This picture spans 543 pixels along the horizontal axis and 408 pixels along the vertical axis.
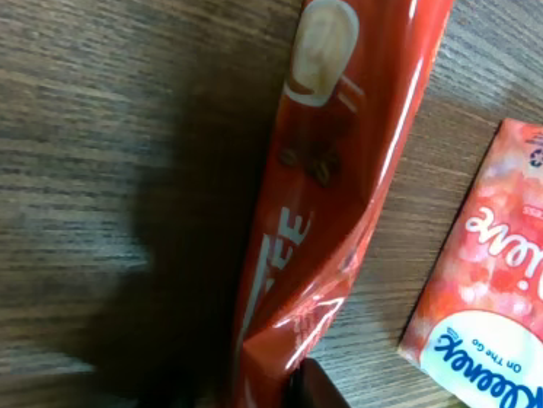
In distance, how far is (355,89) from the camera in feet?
0.23

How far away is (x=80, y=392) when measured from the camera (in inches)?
3.22

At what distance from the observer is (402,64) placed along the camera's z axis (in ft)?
0.22

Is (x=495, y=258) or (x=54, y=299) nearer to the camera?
(x=54, y=299)

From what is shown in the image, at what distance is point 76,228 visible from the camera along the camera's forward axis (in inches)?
2.80

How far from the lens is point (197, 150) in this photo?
0.08 metres

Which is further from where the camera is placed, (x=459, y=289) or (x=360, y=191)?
(x=459, y=289)

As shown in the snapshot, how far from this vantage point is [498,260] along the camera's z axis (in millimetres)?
123

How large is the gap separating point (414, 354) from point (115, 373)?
0.09m

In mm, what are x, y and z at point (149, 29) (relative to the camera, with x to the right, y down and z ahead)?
(-18, -25, 68)

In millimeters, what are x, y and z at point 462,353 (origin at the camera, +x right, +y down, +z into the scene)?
(49, 39, 124)

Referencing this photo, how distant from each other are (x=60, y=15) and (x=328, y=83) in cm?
3.9

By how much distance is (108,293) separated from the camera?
7.8 cm

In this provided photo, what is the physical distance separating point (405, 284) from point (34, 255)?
10.0 cm

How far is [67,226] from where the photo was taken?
70 millimetres

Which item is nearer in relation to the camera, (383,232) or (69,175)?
(69,175)

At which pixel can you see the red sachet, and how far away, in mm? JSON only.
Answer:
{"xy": [331, 174], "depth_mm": 74}
